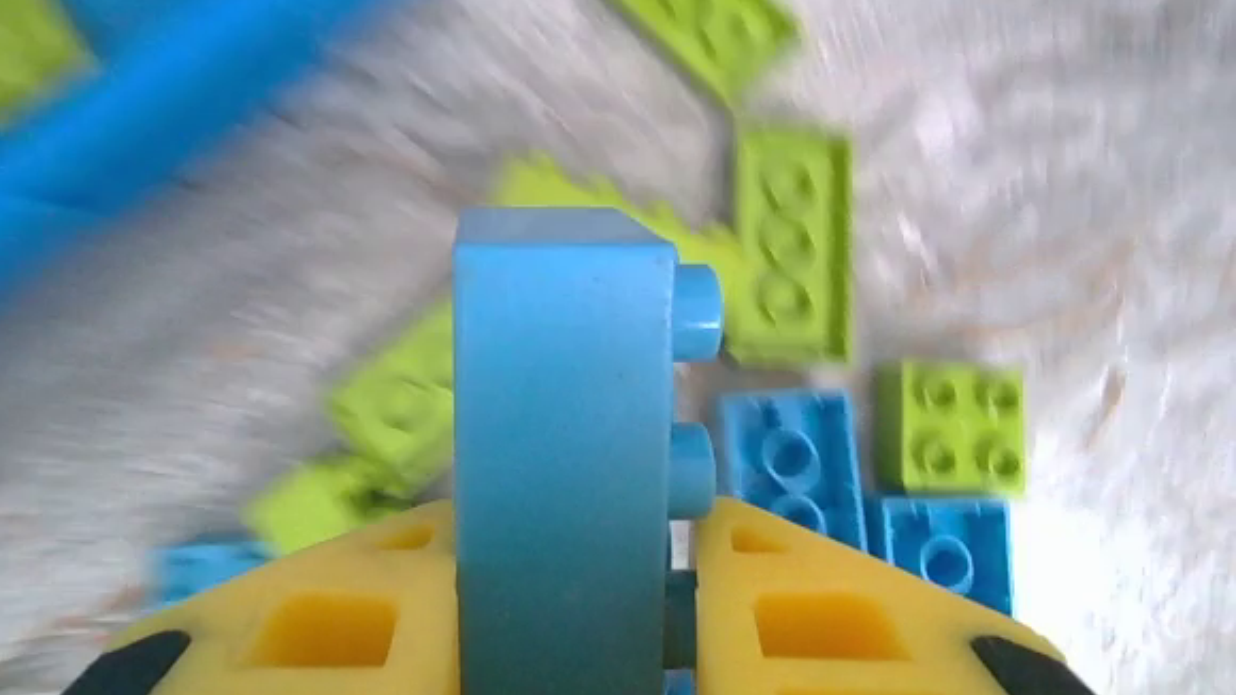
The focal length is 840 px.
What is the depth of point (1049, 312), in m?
0.236
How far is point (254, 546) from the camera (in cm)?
20.1
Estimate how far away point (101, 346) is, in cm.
22.6
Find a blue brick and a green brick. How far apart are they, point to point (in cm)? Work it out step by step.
Blue brick: at (783, 442), depth ≈ 20.8 cm
Green brick: at (949, 416), depth ≈ 21.1 cm
Offset in the image plane ≈ 4.4 cm
Depth offset = 21.1 − 20.8 = 0.3 cm
Straight-line distance = √(offset in the image plane² + depth offset²) = √(4.4² + 0.3²) = 4.4 cm
